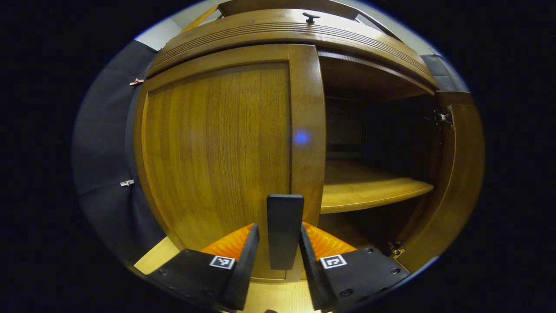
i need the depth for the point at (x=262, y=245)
The distance between the lens and the point at (x=262, y=245) is 16.2 cm.
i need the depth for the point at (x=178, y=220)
The distance between the lens and the point at (x=178, y=220) is 16.3 cm.
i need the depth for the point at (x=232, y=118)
The distance between the lens and the point at (x=232, y=118) is 12.9 cm.
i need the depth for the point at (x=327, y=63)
The distance between the lens and the point at (x=327, y=63) is 14.6 cm.
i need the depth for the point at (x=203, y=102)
The distance between the lens and the point at (x=203, y=102) is 12.6 cm.
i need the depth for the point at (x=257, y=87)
The distance between the lens and the point at (x=257, y=87) is 12.1 cm.
